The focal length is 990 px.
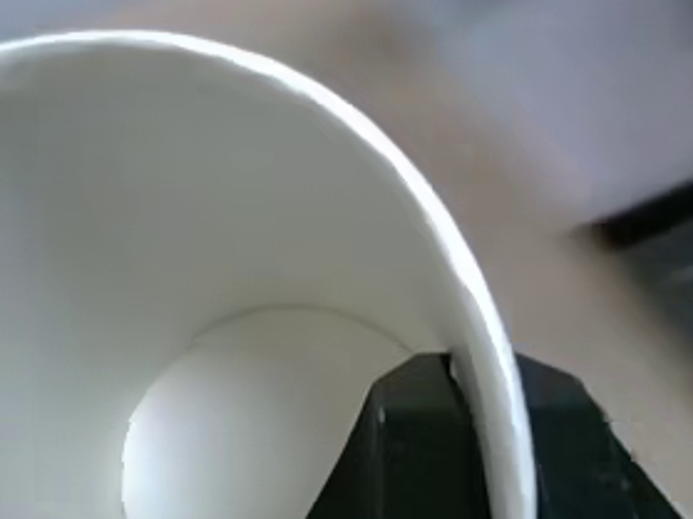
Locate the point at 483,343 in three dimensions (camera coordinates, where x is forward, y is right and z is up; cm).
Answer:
(7.3, 1.0, -0.6)

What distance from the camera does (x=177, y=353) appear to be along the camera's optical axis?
13.3 centimetres

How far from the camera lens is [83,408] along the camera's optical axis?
0.125 metres

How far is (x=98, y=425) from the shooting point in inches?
5.06

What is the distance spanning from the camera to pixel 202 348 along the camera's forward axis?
0.437 ft

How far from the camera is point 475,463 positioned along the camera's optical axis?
0.068 metres

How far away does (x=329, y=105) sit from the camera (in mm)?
71

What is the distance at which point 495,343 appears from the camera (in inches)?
2.85

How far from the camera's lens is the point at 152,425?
0.437 ft

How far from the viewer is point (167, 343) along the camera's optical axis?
0.429 feet
